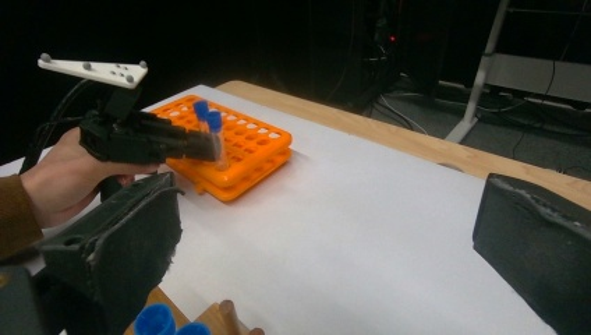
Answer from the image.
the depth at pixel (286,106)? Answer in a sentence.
I'd estimate 2.0 feet.

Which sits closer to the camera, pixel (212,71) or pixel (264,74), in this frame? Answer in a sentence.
Pixel (212,71) is the nearer one.

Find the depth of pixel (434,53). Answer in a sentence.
It's 5.1 feet away.

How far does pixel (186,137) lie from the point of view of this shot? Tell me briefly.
1.1 feet from the camera.

